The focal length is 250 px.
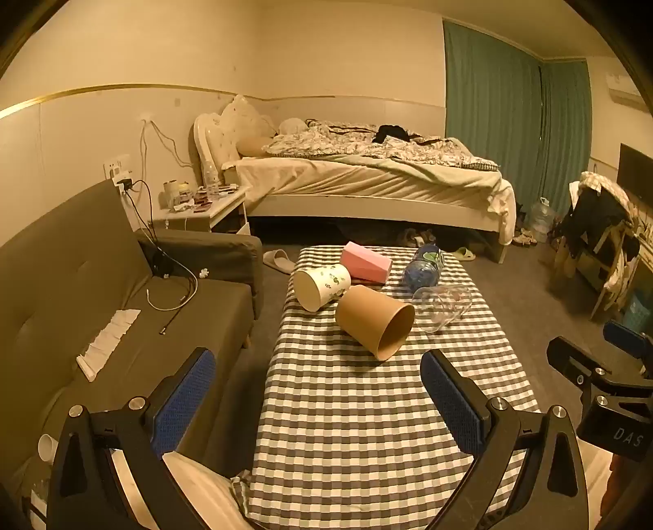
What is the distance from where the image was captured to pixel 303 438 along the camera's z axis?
9.84 inches

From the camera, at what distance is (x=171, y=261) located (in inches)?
34.79

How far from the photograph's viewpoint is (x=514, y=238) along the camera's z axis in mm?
1796

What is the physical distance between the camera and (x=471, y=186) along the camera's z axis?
4.123 ft

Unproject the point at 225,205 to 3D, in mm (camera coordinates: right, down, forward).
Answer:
(-446, -358, 1126)

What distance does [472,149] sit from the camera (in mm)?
2394

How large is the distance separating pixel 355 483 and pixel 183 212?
1213 mm

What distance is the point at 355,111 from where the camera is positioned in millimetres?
2366

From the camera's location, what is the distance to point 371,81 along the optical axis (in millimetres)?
2135

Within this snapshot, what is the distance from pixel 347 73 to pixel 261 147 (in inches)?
66.27

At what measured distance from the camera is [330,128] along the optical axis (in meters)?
1.988

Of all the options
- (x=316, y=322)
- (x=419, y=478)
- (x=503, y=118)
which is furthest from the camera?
(x=503, y=118)

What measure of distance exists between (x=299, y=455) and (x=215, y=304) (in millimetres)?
630

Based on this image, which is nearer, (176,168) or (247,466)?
(247,466)

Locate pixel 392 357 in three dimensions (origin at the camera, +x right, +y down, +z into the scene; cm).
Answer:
(11.1, 11.6, 34.9)

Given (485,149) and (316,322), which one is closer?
(316,322)

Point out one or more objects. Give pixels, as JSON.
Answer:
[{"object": "grey sofa", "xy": [81, 285]}]

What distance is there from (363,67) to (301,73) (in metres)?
0.712
